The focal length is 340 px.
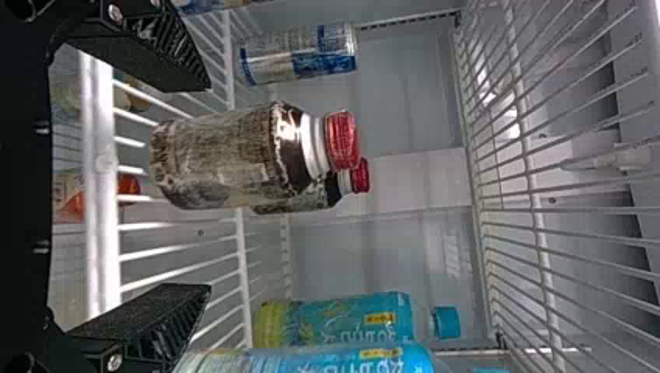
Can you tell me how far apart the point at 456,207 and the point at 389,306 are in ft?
0.679

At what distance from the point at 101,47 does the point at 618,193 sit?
56.6 cm

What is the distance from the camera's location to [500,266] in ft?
1.332

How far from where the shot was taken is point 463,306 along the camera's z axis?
47.6 cm

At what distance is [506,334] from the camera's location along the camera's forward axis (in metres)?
0.417

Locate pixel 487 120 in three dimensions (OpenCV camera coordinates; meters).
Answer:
(0.189, -0.080, 0.418)

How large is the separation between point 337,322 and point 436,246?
221 millimetres

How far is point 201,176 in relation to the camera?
0.201 meters

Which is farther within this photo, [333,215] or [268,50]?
[333,215]

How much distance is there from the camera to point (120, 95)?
389mm

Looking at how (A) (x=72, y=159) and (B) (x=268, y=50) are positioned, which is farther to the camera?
(A) (x=72, y=159)

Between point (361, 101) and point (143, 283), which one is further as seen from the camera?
point (361, 101)

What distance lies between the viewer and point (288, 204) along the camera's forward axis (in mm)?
351

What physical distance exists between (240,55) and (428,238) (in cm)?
35.0

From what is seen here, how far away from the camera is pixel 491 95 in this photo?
0.427 m

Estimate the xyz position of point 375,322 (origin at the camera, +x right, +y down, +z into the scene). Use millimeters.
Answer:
(39, 133, 324)

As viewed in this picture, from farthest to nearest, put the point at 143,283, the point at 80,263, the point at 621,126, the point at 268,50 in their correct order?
the point at 80,263 > the point at 621,126 > the point at 268,50 > the point at 143,283

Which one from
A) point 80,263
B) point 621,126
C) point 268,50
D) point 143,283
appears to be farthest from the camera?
point 80,263

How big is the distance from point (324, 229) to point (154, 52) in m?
0.403

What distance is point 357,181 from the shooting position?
34.5 centimetres

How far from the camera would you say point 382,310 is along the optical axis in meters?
0.329

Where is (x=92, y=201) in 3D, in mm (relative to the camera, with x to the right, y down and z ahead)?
(-125, 8, 173)

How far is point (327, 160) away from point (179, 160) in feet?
0.293
